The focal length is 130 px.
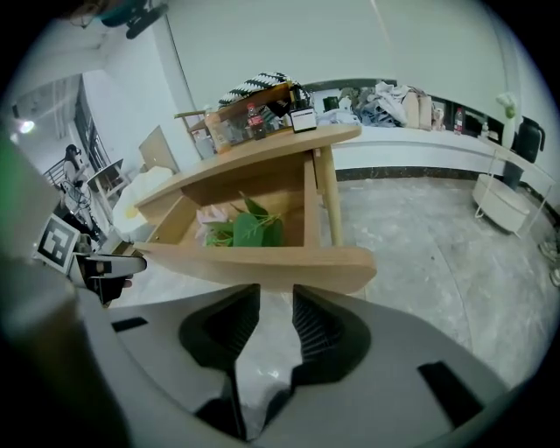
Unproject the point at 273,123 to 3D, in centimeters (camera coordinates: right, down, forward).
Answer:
(-3.8, -76.7, 89.2)

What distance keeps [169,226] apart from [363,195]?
98.9cm

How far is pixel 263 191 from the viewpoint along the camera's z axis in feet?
1.08

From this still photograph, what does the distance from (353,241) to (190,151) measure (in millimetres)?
1508

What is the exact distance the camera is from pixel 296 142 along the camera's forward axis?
0.20m

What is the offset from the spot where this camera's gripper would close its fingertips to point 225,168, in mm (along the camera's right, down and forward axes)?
(-97, -159, 133)

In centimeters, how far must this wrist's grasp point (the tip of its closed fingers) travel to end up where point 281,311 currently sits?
39.6

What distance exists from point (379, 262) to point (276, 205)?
1.529ft

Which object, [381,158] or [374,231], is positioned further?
[381,158]

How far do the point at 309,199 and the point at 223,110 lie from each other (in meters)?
0.76

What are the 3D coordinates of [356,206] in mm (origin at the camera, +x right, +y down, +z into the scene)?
(465, -98, 720)

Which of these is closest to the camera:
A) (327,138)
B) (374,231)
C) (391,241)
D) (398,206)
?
(327,138)

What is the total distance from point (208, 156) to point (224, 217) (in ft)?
1.65

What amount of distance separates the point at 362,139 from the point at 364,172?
0.841 ft

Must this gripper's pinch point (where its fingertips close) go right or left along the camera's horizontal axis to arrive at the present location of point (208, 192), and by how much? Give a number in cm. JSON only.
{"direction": "left", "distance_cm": 21.9}

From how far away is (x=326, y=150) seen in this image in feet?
0.82

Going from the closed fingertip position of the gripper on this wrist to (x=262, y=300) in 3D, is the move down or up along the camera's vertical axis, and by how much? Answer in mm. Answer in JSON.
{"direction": "down", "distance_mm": 241}

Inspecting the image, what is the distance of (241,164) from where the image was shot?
0.756 feet

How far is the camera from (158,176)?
1.12 metres

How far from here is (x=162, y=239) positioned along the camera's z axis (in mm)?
252

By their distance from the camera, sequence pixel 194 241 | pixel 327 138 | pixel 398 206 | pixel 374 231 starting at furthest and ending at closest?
pixel 398 206 > pixel 374 231 > pixel 194 241 > pixel 327 138

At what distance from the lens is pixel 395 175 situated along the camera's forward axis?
0.82 meters

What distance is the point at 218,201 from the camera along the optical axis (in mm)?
360

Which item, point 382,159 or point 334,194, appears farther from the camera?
point 382,159

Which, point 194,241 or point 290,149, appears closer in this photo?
point 290,149

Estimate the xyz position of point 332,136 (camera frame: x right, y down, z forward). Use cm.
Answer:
(9.1, -14.6, 19.2)

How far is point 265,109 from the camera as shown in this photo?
77.7 centimetres
